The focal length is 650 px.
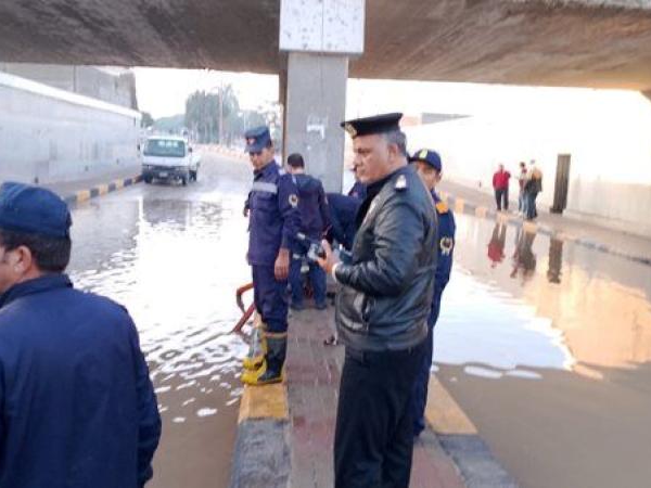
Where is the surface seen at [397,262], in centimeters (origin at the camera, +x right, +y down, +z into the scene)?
(27, 7, 244)

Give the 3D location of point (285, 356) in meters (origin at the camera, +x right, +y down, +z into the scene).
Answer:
(-0.32, 0.90, 5.17)

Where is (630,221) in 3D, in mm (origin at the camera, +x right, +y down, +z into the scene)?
(8026, -585, 17222)

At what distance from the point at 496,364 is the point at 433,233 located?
3903mm

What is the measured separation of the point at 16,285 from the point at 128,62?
1167cm

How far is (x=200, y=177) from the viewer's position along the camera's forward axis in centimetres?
3348

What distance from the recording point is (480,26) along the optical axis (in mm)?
8412

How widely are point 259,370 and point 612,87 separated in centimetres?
1326

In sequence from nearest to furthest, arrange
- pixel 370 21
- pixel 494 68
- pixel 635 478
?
pixel 635 478 → pixel 370 21 → pixel 494 68

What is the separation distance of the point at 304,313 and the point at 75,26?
18.6 feet

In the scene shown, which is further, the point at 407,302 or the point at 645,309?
the point at 645,309

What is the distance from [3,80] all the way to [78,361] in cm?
1979

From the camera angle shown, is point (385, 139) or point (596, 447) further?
point (596, 447)

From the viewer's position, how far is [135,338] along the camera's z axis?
1801 mm

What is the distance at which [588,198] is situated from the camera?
63.5ft

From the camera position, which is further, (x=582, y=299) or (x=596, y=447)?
(x=582, y=299)

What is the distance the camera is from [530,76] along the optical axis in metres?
12.9

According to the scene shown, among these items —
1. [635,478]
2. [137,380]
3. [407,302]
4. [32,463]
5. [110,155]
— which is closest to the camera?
[32,463]

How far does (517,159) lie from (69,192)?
1580cm

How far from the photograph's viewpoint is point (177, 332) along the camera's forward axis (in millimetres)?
6670

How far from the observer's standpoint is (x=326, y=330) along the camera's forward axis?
625 centimetres

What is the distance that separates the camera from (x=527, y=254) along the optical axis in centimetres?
1349

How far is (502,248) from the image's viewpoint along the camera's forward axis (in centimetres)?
1414
